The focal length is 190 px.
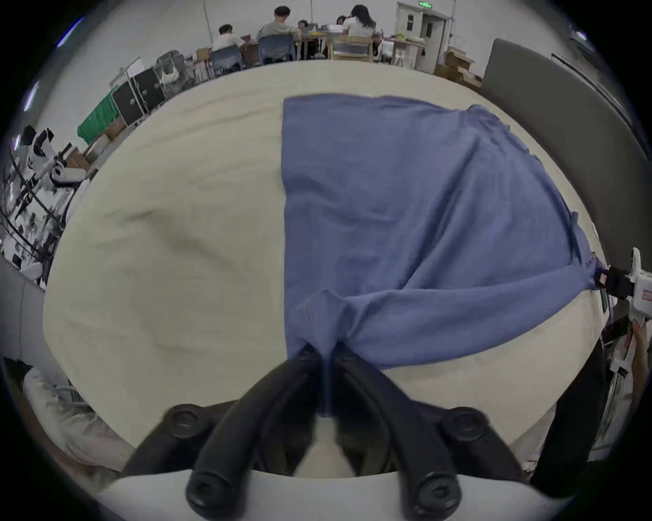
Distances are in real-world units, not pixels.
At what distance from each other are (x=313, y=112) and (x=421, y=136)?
0.617ft

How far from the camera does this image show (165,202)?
0.613 ft

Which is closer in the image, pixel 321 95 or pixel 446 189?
pixel 446 189

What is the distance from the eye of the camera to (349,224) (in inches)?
7.55

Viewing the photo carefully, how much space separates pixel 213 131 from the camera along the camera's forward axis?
0.260 meters

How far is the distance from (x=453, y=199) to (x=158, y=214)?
1.231ft

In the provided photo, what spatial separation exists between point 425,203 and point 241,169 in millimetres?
223

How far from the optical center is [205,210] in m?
0.179

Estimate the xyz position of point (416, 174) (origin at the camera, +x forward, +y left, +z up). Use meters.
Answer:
(0.219, -0.117, 0.114)

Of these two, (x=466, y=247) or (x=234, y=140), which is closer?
(x=466, y=247)

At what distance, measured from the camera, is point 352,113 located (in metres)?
0.265

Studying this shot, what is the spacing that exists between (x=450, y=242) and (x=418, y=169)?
0.110m

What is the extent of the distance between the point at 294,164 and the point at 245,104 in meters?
0.298

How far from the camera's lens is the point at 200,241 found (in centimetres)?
17.0

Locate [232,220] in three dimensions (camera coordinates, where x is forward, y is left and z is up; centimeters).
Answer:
(17.8, 9.5, 4.2)

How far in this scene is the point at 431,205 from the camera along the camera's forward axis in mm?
200

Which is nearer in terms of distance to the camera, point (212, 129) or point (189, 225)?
point (189, 225)

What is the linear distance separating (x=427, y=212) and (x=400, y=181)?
52 mm

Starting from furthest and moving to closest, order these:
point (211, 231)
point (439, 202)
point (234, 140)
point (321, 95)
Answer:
1. point (321, 95)
2. point (234, 140)
3. point (439, 202)
4. point (211, 231)

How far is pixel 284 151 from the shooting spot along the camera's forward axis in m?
0.219

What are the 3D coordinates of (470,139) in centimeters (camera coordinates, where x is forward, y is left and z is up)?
(24.5, -27.0, 22.9)

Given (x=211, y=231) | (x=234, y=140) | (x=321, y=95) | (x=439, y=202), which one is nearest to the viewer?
(x=211, y=231)

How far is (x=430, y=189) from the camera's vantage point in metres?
0.208
